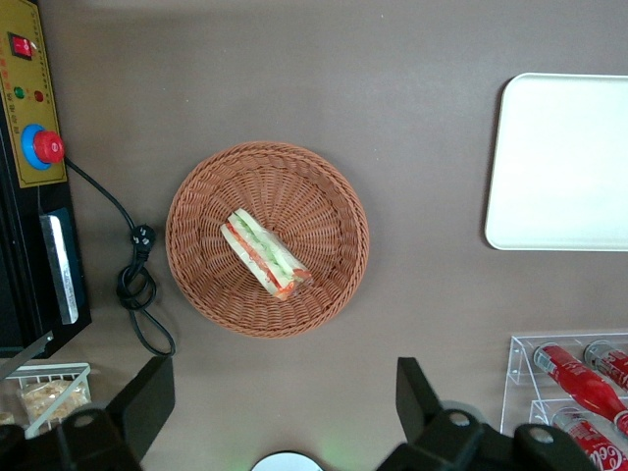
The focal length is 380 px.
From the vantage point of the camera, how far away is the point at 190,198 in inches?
21.25

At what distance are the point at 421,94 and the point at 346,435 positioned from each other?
597 millimetres

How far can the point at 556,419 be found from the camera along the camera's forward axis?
0.662 m

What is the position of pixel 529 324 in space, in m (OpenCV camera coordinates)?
(0.367, 0.144, 0.652)

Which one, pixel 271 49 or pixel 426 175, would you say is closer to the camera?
pixel 271 49

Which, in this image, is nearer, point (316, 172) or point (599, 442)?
point (316, 172)

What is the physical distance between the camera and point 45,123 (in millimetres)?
505

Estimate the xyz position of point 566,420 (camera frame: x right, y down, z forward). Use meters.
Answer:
(0.424, 0.305, 0.642)

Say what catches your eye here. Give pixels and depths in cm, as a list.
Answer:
- basket (196, 196): 54.7 cm
- sandwich (266, 254): 50.9 cm

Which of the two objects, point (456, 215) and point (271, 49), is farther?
point (456, 215)

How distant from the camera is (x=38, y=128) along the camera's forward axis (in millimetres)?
485

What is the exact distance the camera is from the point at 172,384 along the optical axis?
15.2 cm

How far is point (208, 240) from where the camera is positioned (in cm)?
58.5

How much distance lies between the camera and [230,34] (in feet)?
1.728

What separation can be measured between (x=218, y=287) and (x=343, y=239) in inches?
8.29

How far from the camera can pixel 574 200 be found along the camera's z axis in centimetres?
59.8

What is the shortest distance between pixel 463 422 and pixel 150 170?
1.873 feet

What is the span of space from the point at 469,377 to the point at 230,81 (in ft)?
2.063
